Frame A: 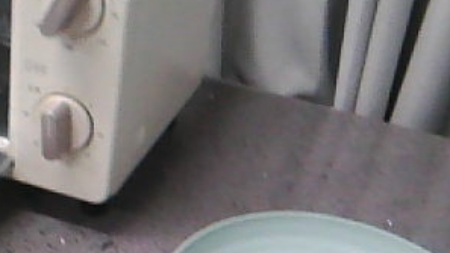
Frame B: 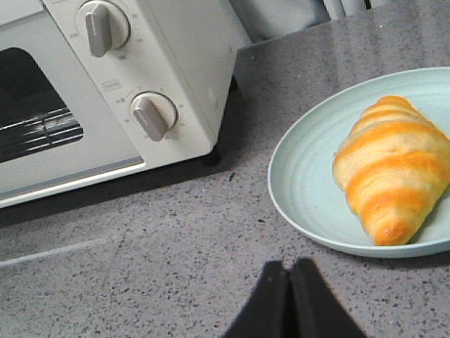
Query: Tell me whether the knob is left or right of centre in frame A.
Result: left
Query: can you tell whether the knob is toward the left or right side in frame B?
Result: left
